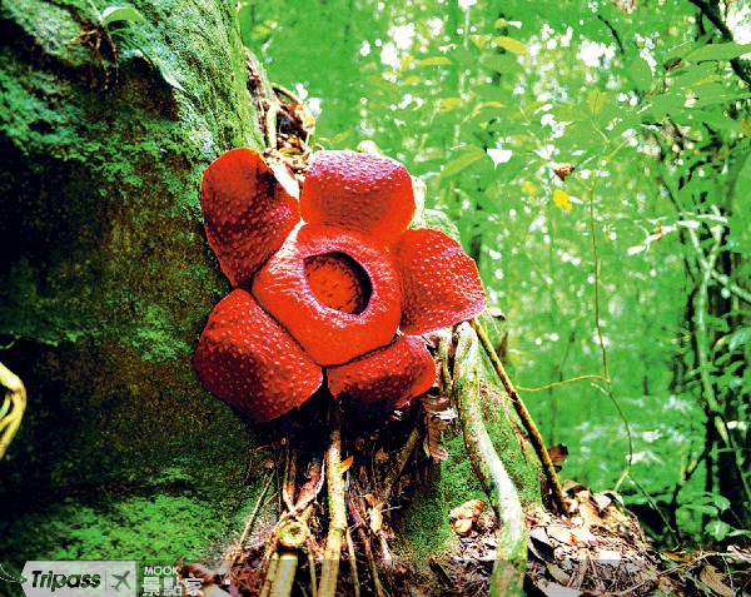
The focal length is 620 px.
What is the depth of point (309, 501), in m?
1.033
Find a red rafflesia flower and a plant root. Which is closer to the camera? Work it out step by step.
Red rafflesia flower: pixel (326, 284), depth ≈ 110.7 cm
Plant root: pixel (525, 421), depth ≈ 152.7 cm
Depths: 110.7 < 152.7
Answer: red rafflesia flower
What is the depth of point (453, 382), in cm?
129.4
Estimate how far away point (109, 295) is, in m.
0.992
